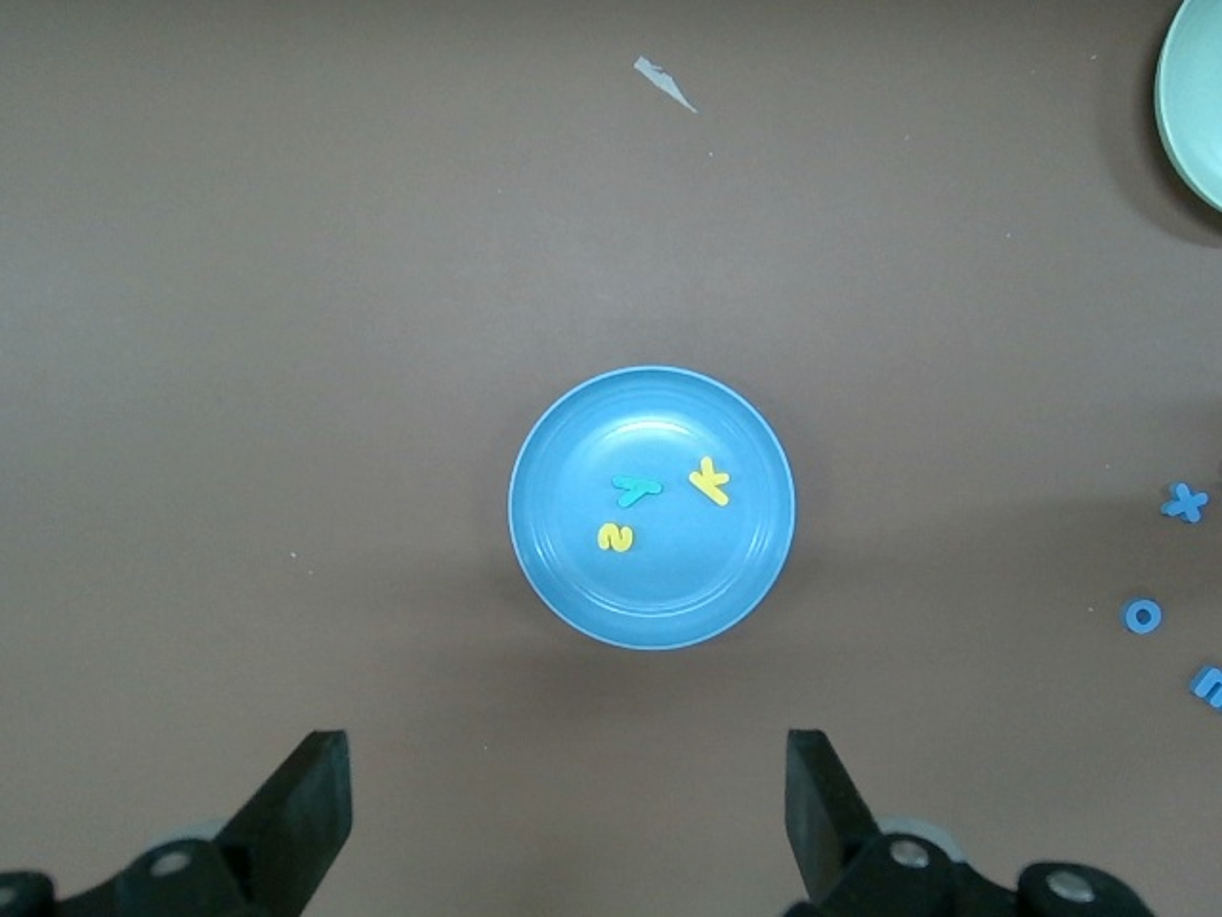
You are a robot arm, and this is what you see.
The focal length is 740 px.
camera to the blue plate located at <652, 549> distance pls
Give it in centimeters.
53 centimeters.

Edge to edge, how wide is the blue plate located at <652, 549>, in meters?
0.20 meters.

